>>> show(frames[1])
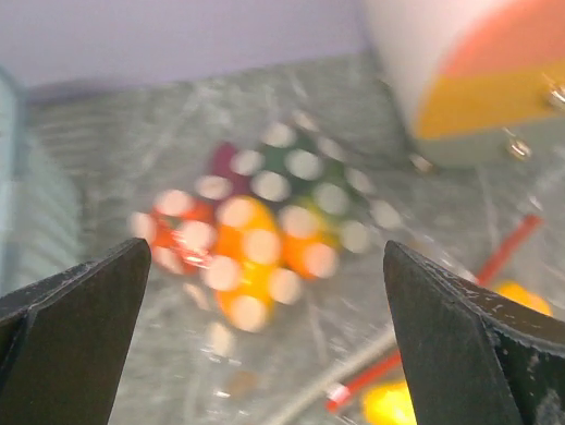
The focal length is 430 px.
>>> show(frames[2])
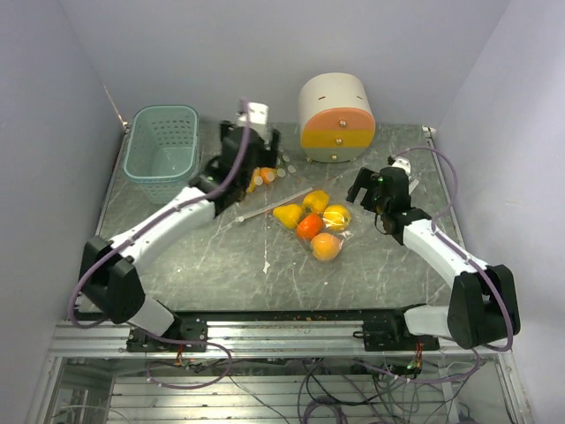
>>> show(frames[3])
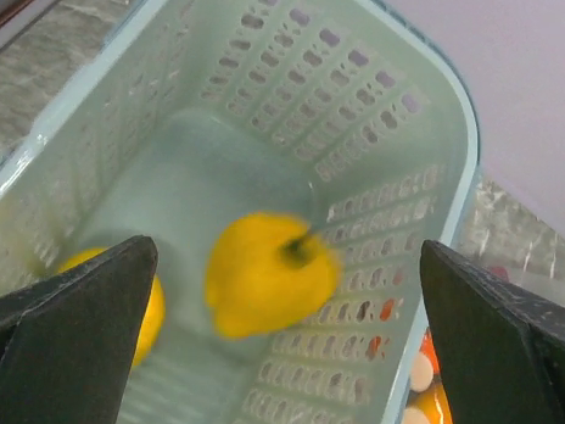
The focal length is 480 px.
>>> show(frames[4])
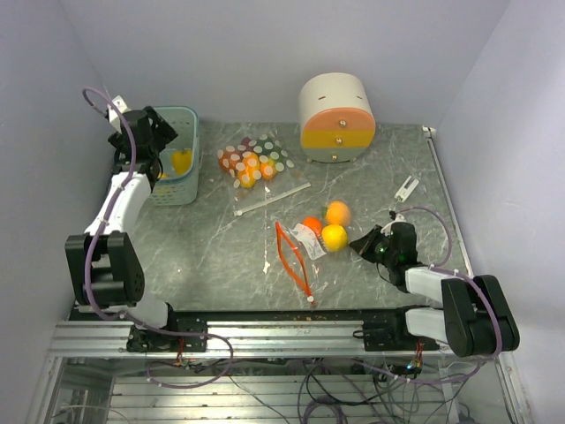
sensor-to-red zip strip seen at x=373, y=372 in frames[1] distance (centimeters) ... 37.6
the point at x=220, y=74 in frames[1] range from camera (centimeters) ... 55.2
